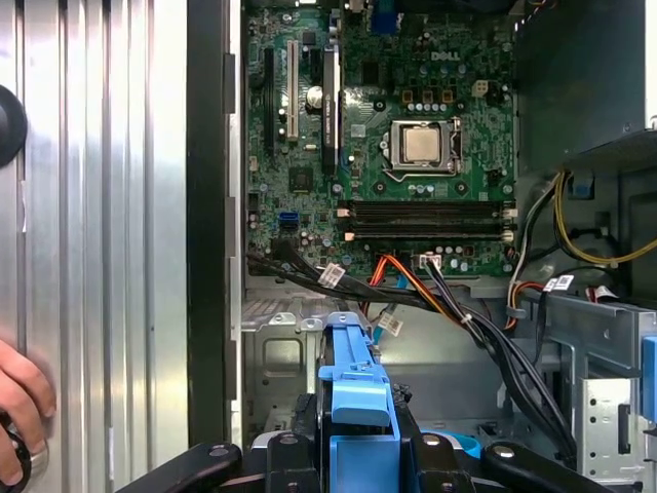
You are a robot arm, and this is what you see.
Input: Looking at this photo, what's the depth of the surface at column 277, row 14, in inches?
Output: The surface at column 277, row 14 sits about 14.4 inches away.
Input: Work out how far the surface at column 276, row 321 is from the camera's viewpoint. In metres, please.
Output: That's 0.230 metres.
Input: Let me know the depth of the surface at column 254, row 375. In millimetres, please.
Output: Depth: 377 millimetres.
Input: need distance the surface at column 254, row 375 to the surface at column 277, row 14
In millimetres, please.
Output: approx 330 millimetres
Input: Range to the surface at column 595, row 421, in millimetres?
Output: 227 millimetres.
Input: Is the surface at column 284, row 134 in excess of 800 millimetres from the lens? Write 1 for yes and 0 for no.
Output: 0
